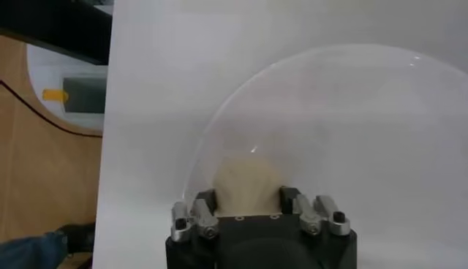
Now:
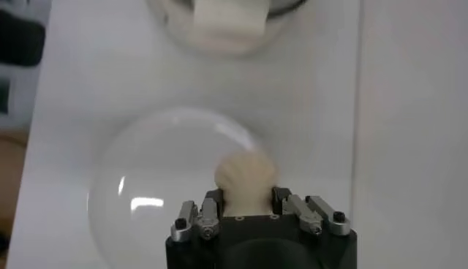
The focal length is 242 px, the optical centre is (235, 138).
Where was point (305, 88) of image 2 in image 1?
out of view
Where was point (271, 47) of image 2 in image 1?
out of view
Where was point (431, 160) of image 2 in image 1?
out of view
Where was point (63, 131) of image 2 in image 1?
[145, 115]
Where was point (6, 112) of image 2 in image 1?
[105, 114]
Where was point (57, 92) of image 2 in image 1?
[135, 57]
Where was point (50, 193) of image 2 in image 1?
[134, 207]
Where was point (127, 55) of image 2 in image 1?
out of view
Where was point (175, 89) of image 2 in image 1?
[309, 30]
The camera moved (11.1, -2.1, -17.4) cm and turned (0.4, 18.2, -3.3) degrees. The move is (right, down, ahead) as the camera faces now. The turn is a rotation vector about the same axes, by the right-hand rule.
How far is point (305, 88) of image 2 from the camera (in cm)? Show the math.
Match in image 1: out of view, so can't triangulate
Depth by eye ~ 49.5 cm
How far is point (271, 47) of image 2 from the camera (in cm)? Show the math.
Match in image 1: out of view, so can't triangulate
Depth by eye ~ 48.6 cm
